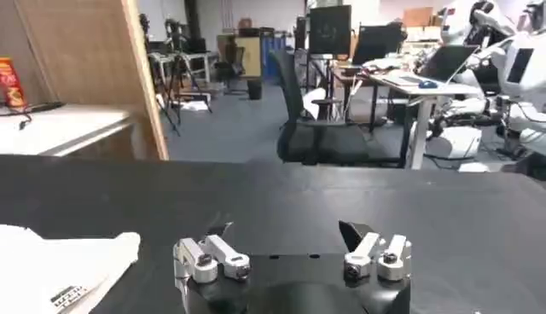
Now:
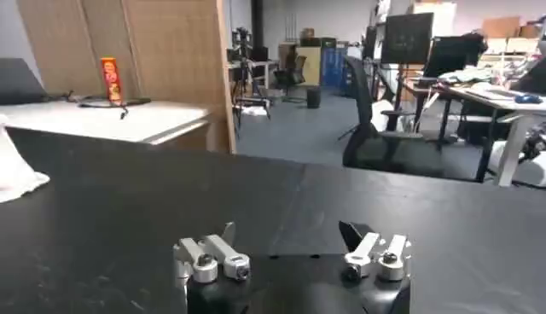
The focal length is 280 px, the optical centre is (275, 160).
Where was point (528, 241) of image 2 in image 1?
[387, 218]
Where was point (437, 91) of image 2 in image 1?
[360, 79]
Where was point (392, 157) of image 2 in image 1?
[319, 145]
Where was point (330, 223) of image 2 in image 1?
[219, 222]
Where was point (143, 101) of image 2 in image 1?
[52, 105]
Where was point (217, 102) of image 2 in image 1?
[139, 102]
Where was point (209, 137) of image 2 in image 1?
[134, 139]
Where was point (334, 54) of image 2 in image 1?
[273, 43]
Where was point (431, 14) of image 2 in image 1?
[348, 7]
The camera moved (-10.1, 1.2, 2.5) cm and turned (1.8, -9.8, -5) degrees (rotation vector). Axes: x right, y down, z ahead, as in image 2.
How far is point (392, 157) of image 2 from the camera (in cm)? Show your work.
Match in image 1: (319, 145)
Lens distortion: small
With the camera's turn undone = (319, 145) rotated by (-1.8, 9.8, 5) degrees = (371, 160)
Shift in x = 371 - 392 = -21 px
Pixels from centre = 371 - 275 = 96 px
Depth = (focal length * move right - pixels from centre * move ahead) / shift = (280 * (-10.1) - 96 * 2.5) / (-21) = (-2828 - 240) / (-21) = -3068 / (-21) = 146.1 cm
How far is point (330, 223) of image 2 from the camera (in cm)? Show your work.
Match in image 1: (219, 222)
Lens distortion: small
With the camera's turn undone = (219, 222) rotated by (-1.8, 9.8, 5) degrees = (262, 227)
Shift in x = 262 - 330 = -68 px
Pixels from centre = 262 - 275 = -13 px
Depth = (focal length * move right - pixels from centre * move ahead) / shift = (280 * (-10.1) - (-13) * 2.5) / (-68) = (-2828 - (-32.5)) / (-68) = -2795.5 / (-68) = 41.1 cm
